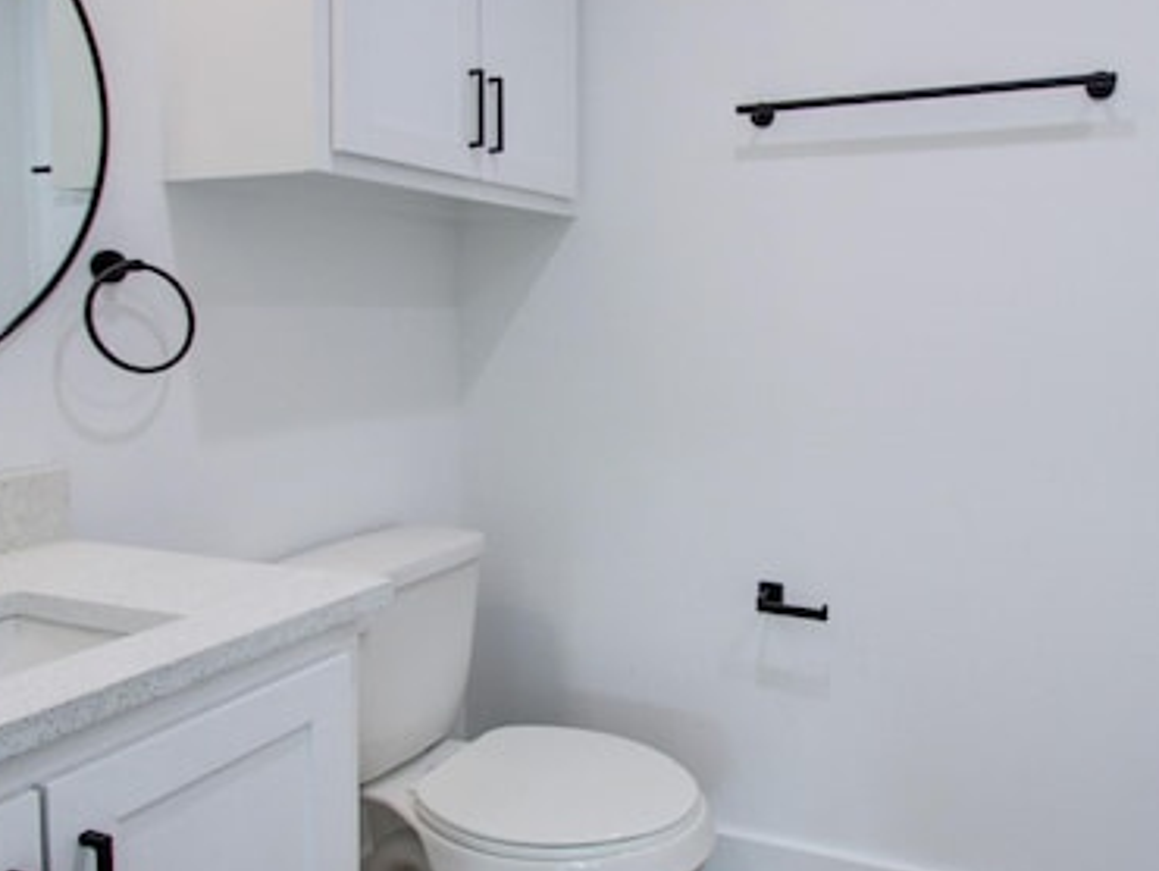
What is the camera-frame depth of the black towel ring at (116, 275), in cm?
157.9
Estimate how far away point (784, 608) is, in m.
2.174
